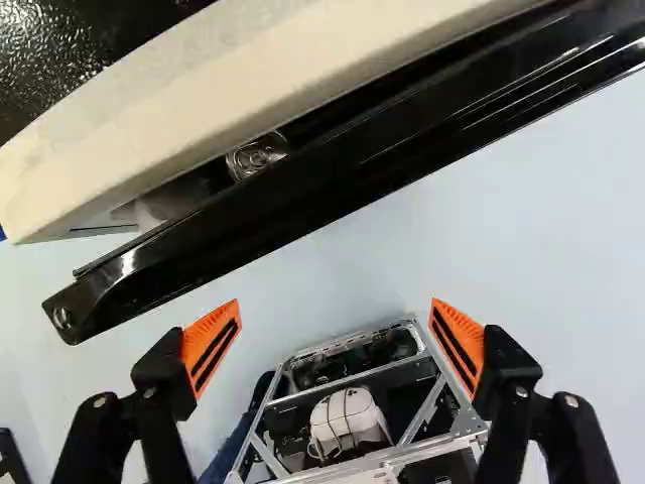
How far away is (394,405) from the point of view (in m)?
0.613

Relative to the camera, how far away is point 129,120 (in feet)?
0.382

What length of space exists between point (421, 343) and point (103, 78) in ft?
2.864

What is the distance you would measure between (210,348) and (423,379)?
64.7 cm

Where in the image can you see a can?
(257, 156)

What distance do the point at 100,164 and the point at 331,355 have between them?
922 mm

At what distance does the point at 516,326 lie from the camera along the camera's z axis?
3.091 ft

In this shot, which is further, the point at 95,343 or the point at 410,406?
the point at 95,343

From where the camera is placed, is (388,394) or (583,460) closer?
(583,460)

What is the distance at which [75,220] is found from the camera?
13.7 centimetres

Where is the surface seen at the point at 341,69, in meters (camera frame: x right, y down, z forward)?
(0.004, -0.081, 0.106)

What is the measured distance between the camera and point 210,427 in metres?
1.066

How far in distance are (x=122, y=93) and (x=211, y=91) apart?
46mm

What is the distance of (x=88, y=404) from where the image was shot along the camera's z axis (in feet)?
0.319

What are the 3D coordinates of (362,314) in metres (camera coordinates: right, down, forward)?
(0.119, 0.243, 0.951)

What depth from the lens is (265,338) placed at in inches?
38.56

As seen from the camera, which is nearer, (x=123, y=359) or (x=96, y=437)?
(x=96, y=437)

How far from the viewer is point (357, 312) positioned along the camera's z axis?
0.950 m
